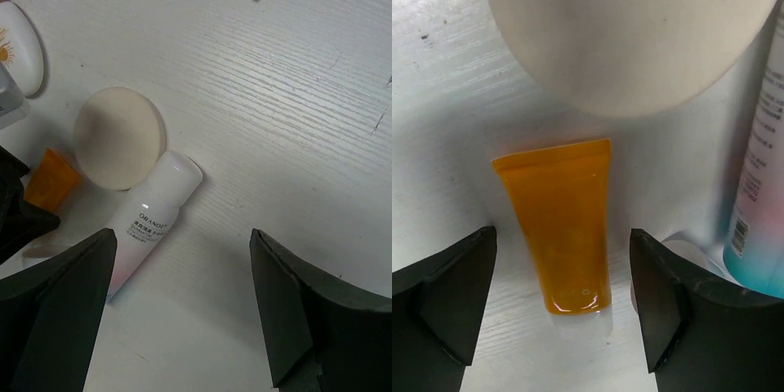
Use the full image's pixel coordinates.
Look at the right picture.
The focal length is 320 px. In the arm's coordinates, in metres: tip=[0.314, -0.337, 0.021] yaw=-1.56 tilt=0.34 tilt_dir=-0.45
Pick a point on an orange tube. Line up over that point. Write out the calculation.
Orange tube: pixel (561, 228)
Where the gripper would land: (561, 235)
Error right in the image ≈ -0.001 m
Error up in the image ≈ 0.011 m
Image right, in the arm's axes = (cos(yaw), sin(yaw)) = (cos(-1.56), sin(-1.56)) = (0.011, -1.000)
Image up, in the arm's axes = (-sin(yaw), cos(yaw)) = (1.000, 0.011)
Move = error right * image right + error up * image up = -0.001 * (0.011, -1.000) + 0.011 * (1.000, 0.011) = (0.011, 0.001) m
New position = tip + move = (0.314, -0.337) + (0.011, 0.001) = (0.325, -0.336) m
Length of the move = sqrt(0.011^2 + 0.001^2) = 0.011 m
Lined up already (within 0.02 m)? 0.011 < 0.02, so yes
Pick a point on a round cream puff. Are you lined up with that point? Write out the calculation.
Round cream puff: pixel (629, 50)
Where the gripper would land: (561, 235)
Error right in the image ≈ 0.022 m
Error up in the image ≈ 0.080 m
Image right, in the arm's axes = (cos(yaw), sin(yaw)) = (cos(-1.56), sin(-1.56)) = (0.011, -1.000)
Image up, in the arm's axes = (-sin(yaw), cos(yaw)) = (1.000, 0.011)
Move = error right * image right + error up * image up = 0.022 * (0.011, -1.000) + 0.080 * (1.000, 0.011) = (0.080, -0.021) m
New position = tip + move = (0.314, -0.337) + (0.080, -0.021) = (0.394, -0.358) m
Length of the move = sqrt(0.080^2 + (-0.021)^2) = 0.083 m
Lined up (within 0.02 m)? 0.083 >= 0.02, so no
